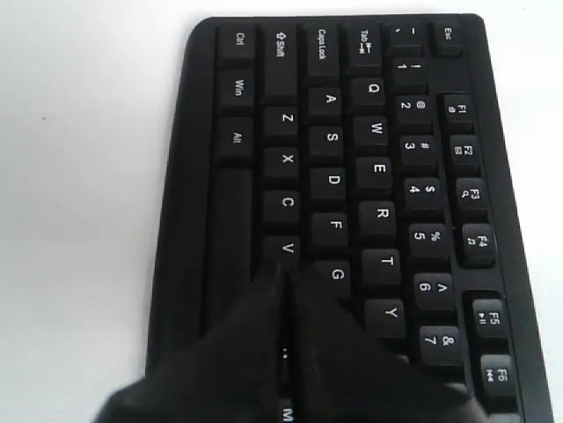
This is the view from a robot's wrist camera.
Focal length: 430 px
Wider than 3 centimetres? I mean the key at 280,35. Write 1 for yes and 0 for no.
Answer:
0
